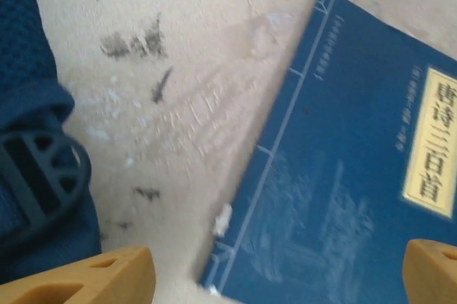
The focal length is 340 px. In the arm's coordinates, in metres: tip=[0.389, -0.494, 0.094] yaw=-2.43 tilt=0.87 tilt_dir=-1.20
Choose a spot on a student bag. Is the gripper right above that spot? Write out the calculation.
Student bag: at (26, 102)
Spot straight below the gripper: (223, 256)
Offset right in the image ≈ -0.073 m
Offset up in the image ≈ 0.043 m
Image right, in the arm's axes = (cos(yaw), sin(yaw)) = (cos(-2.43), sin(-2.43)) = (-0.757, -0.653)
Image up, in the arm's axes = (-sin(yaw), cos(yaw)) = (0.653, -0.757)
Move = offset right * image right + offset up * image up = -0.073 * (-0.757, -0.653) + 0.043 * (0.653, -0.757) = (0.083, 0.015) m
New position = tip + move = (0.389, -0.494) + (0.083, 0.015) = (0.472, -0.479) m
Distance to move = sqrt(0.083^2 + 0.015^2) = 0.084 m
Lined up (within 0.02 m)? 0.084 >= 0.02, so no
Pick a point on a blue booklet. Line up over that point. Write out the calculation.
Blue booklet: at (363, 188)
Spot straight below the gripper: (223, 256)
Offset right in the image ≈ 0.072 m
Offset up in the image ≈ 0.034 m
Image right, in the arm's axes = (cos(yaw), sin(yaw)) = (cos(-2.43), sin(-2.43)) = (-0.757, -0.653)
Image up, in the arm's axes = (-sin(yaw), cos(yaw)) = (0.653, -0.757)
Move = offset right * image right + offset up * image up = 0.072 * (-0.757, -0.653) + 0.034 * (0.653, -0.757) = (-0.032, -0.073) m
New position = tip + move = (0.389, -0.494) + (-0.032, -0.073) = (0.357, -0.567) m
Distance to move = sqrt((-0.032)^2 + (-0.073)^2) = 0.080 m
Already lined up (within 0.02 m)? 0.080 >= 0.02, so no
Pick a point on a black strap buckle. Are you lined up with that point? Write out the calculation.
Black strap buckle: at (39, 175)
Spot straight below the gripper: (223, 256)
Offset right in the image ≈ -0.067 m
Offset up in the image ≈ 0.022 m
Image right, in the arm's axes = (cos(yaw), sin(yaw)) = (cos(-2.43), sin(-2.43)) = (-0.757, -0.653)
Image up, in the arm's axes = (-sin(yaw), cos(yaw)) = (0.653, -0.757)
Move = offset right * image right + offset up * image up = -0.067 * (-0.757, -0.653) + 0.022 * (0.653, -0.757) = (0.065, 0.027) m
New position = tip + move = (0.389, -0.494) + (0.065, 0.027) = (0.454, -0.467) m
Distance to move = sqrt(0.065^2 + 0.027^2) = 0.070 m
Lined up (within 0.02 m)? 0.070 >= 0.02, so no
